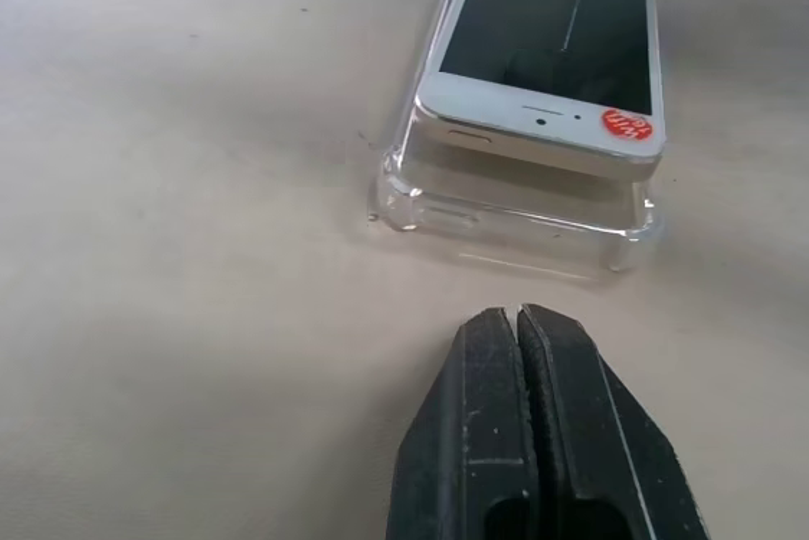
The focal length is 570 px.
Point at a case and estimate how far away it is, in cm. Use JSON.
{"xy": [507, 209], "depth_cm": 11.5}
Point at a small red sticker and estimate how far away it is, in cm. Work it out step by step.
Position in the image: (625, 126)
Endpoints: (601, 117), (650, 134)
Size in the image = √((650 - 601)² + (134 - 117)²) = 52 px
True size ≈ 1.0 cm
Depth = focal length · true size / size in the image = 570 · 1.0 / 52 = 11.0 cm
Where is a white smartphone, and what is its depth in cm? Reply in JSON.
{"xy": [541, 72], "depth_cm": 12.3}
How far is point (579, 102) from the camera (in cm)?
11.8
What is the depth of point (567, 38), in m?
0.13
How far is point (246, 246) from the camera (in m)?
0.11
